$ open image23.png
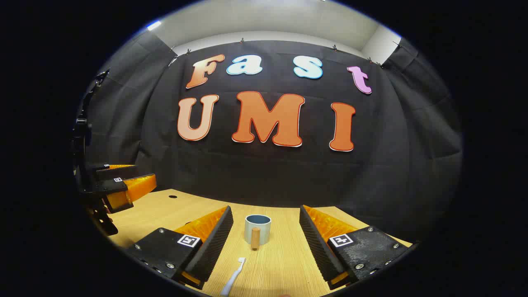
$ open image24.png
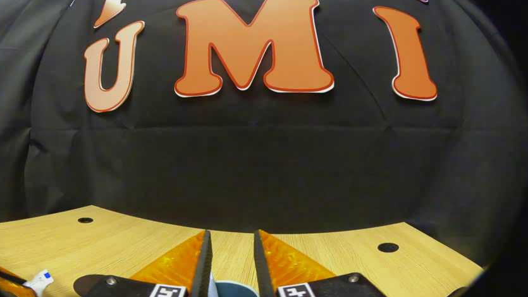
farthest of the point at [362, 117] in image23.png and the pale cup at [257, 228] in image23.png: The point at [362, 117] in image23.png.
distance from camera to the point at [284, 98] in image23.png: 25.3 inches.
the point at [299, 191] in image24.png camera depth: 17.6 inches.
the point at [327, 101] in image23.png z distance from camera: 24.5 inches.
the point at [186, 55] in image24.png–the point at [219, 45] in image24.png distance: 3.4 inches.
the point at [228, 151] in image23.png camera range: 27.1 inches.
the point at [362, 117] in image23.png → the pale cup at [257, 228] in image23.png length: 31.6 inches.
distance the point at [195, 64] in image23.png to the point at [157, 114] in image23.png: 20.6 inches.
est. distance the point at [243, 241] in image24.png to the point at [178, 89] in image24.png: 17.5 inches.
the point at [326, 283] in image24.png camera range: 2.7 inches.
